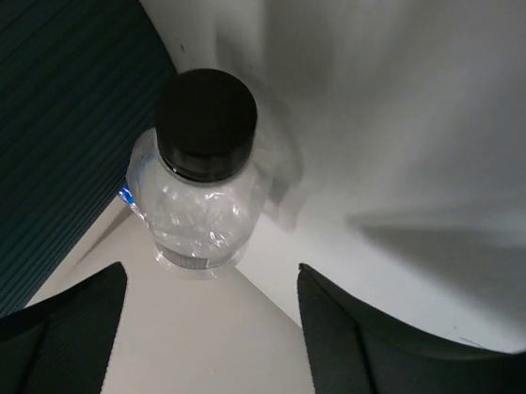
The bottle is located 1.7 inches from the end effector's fingertips.
